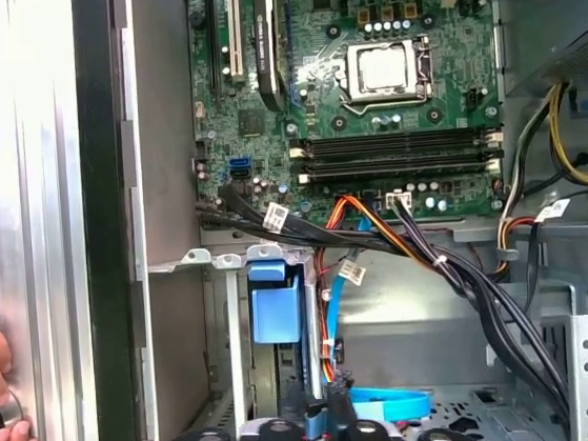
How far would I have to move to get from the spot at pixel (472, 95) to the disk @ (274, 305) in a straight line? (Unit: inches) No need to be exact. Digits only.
9

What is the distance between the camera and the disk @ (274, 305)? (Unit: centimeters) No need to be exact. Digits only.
20

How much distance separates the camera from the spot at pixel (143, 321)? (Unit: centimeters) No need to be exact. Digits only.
19

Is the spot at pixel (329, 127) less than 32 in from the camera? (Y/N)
Y

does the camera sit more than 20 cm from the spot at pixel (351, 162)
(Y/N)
Y

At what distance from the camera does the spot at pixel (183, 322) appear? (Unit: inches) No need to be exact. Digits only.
12

